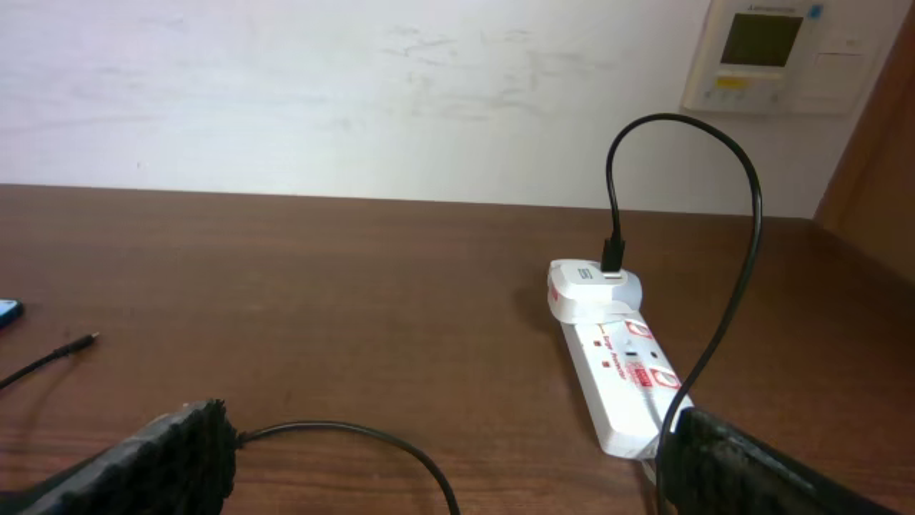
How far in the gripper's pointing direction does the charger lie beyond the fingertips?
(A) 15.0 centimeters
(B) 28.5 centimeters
(A)
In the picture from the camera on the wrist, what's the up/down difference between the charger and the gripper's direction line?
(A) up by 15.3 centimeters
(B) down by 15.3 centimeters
(B)
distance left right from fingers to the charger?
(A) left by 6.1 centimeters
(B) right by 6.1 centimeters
(A)
